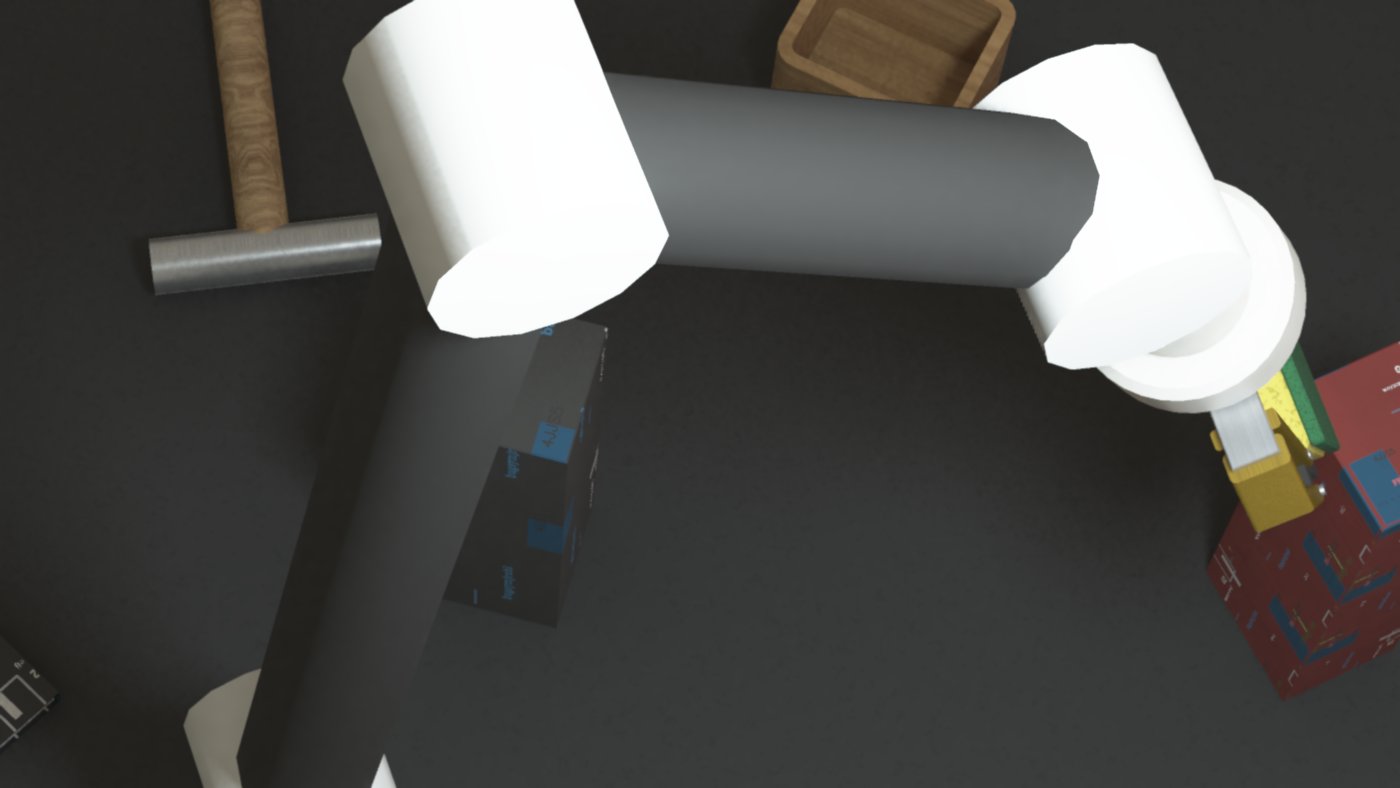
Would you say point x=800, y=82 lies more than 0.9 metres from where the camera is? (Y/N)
Y
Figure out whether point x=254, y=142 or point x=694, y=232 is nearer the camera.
point x=694, y=232
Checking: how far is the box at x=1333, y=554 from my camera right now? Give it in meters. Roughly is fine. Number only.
1.6
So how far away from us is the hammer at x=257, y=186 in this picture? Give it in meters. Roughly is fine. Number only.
1.8
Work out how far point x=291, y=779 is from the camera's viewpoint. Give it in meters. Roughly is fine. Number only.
1.5
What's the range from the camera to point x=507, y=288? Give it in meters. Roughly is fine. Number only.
1.1
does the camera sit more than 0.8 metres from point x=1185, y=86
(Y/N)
Y
